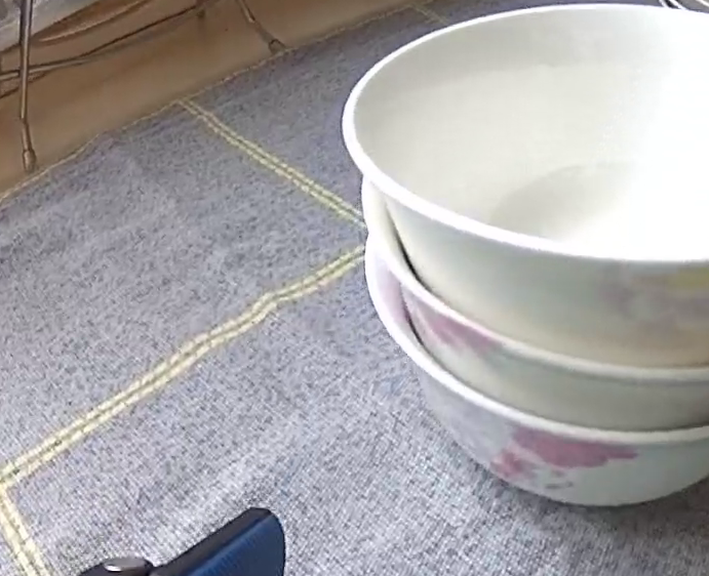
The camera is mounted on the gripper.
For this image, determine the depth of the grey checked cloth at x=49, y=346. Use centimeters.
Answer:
24.5
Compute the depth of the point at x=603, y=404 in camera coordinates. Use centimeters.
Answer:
12.3
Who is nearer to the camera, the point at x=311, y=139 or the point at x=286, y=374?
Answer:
point at x=286, y=374
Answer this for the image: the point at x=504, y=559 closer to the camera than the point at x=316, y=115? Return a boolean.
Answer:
True
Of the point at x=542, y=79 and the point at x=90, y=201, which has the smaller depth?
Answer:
point at x=542, y=79
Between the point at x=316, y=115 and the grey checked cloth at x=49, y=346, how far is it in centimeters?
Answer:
15.7
